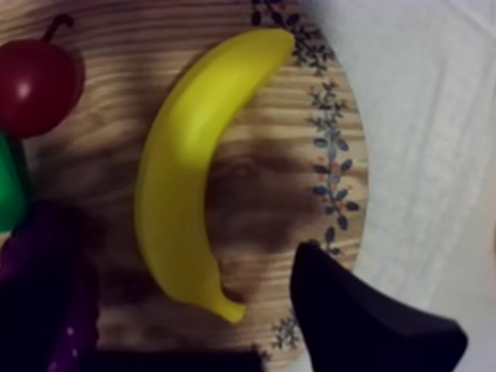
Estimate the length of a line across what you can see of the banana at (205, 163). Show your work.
True span ≈ 12.5 cm
Endpoints: (180, 301), (229, 38)
Span in pixels = √((229 − 180)² + (301 − 38)²) = 268 px
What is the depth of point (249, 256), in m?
0.20
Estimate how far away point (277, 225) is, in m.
0.20
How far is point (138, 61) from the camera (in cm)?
18.4
